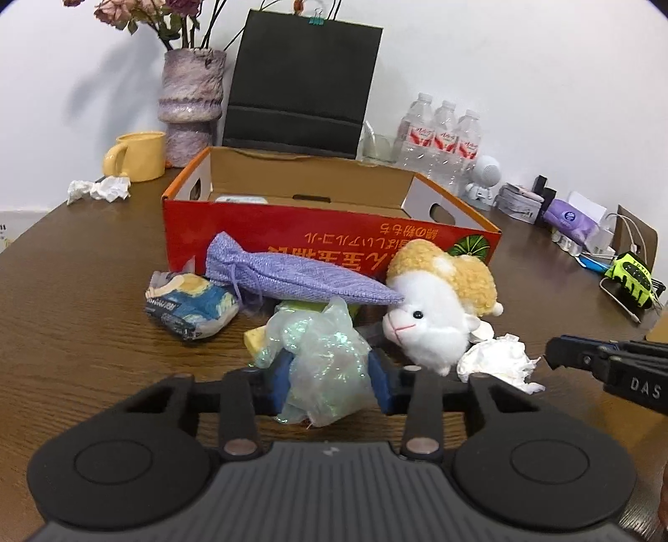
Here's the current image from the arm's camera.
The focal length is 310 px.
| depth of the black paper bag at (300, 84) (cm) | 48.4 |
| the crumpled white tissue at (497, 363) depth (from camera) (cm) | 19.2 |
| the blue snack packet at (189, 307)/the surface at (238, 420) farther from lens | blue snack packet at (189, 307) |
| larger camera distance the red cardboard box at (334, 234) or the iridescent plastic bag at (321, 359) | red cardboard box |
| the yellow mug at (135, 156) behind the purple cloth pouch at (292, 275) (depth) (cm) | 21.6 |
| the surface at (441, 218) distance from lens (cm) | 41.0 |
